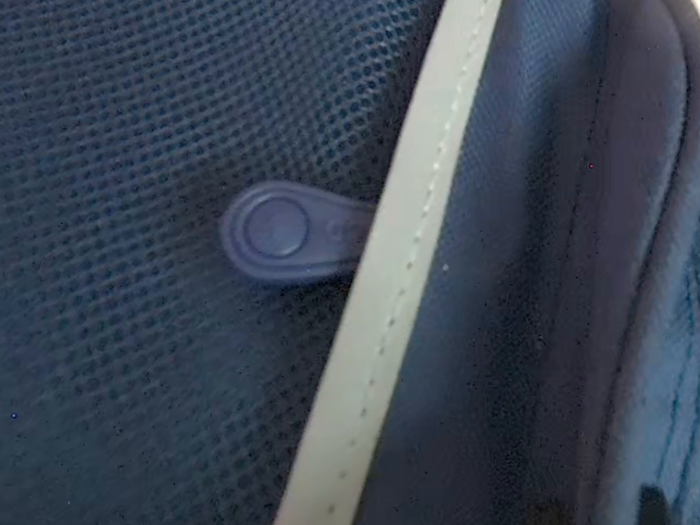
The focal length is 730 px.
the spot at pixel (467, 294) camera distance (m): 0.109
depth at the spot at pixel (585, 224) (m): 0.106
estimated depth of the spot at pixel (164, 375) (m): 0.113
